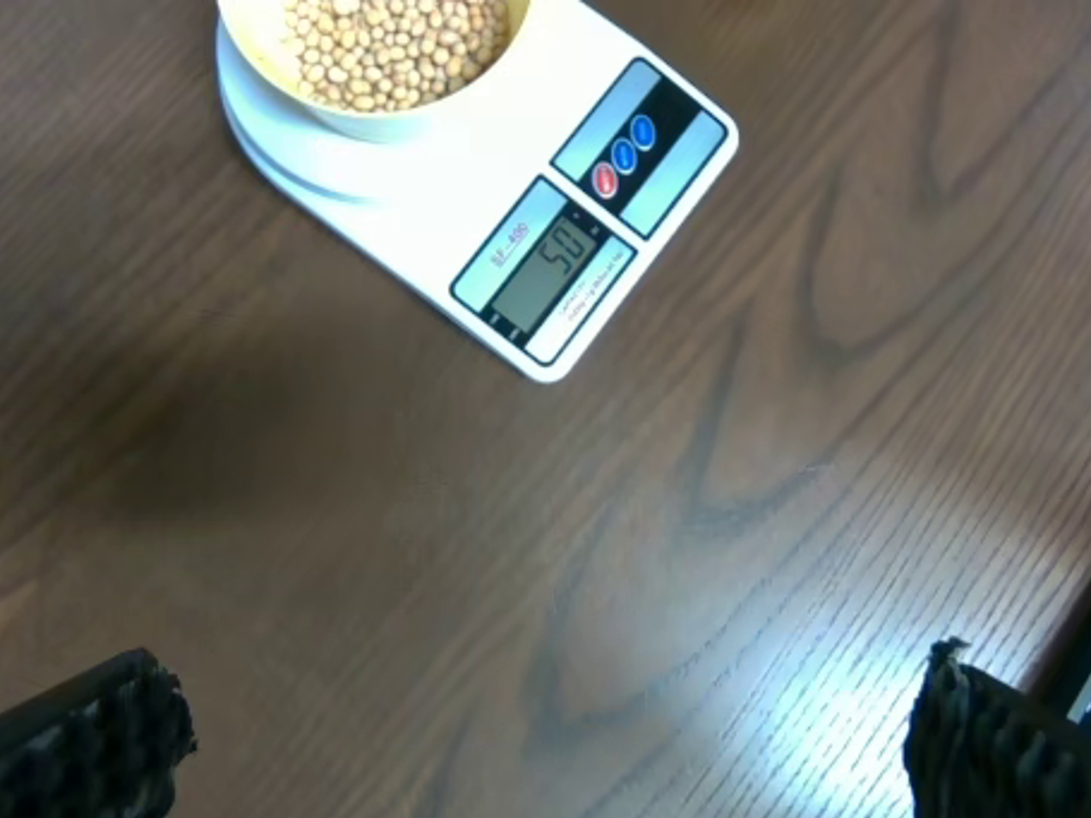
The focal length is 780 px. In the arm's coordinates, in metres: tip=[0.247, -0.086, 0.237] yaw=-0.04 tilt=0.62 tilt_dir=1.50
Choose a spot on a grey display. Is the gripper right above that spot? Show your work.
Grey display: pixel (547, 260)
Going straight down, the gripper lands at: (538, 605)
Gap right in the image ≈ 0.001 m
Gap up in the image ≈ 0.149 m
Image right, in the arm's axes = (cos(yaw), sin(yaw)) = (cos(-0.04), sin(-0.04)) = (0.999, -0.040)
Image up, in the arm's axes = (-sin(yaw), cos(yaw)) = (0.040, 0.999)
Move = gap right * image right + gap up * image up = 0.001 * (0.999, -0.040) + 0.149 * (0.040, 0.999) = (0.007, 0.149) m
New position = tip + move = (0.247, -0.086) + (0.007, 0.149) = (0.254, 0.063) m
Distance to move = sqrt(0.007^2 + 0.149^2) = 0.149 m
Lined up (within 0.02 m)? 0.149 >= 0.02, so no
